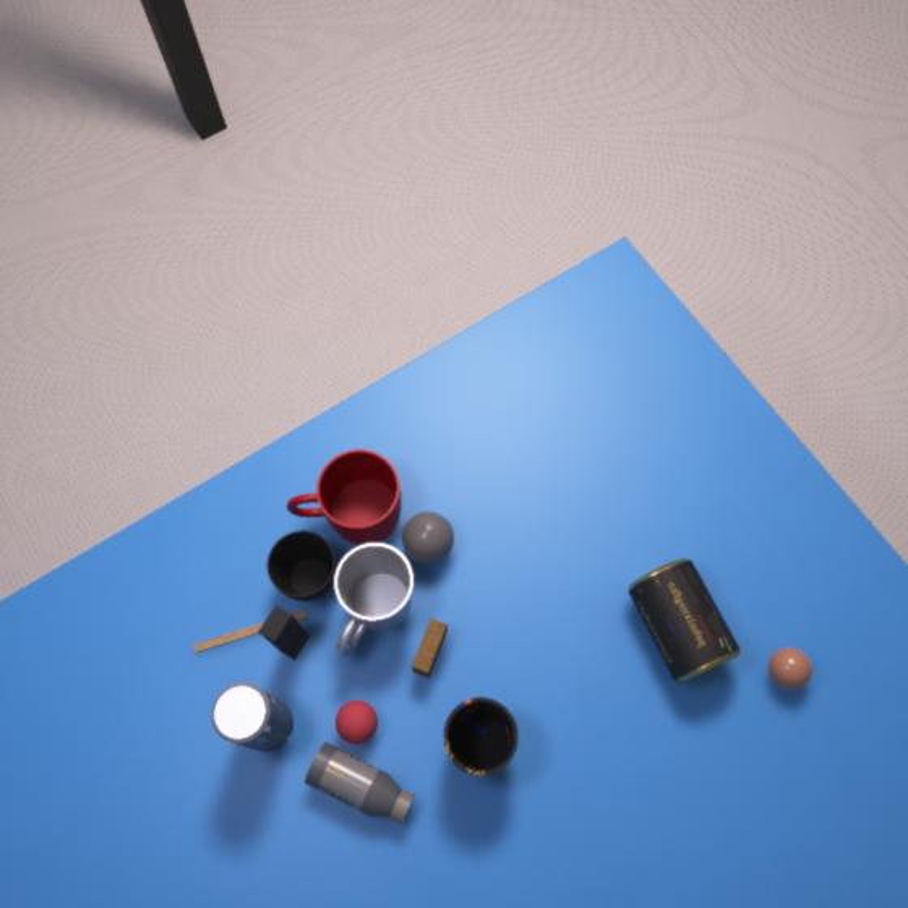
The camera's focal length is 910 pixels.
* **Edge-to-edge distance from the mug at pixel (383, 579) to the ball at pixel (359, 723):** 44 mm
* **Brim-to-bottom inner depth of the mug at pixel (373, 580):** 92 mm
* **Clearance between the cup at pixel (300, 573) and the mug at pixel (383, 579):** 10 mm
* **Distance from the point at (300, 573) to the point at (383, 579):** 91 mm
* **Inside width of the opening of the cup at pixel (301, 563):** 67 mm
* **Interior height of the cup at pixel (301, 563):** 64 mm
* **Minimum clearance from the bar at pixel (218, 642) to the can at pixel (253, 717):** 68 mm
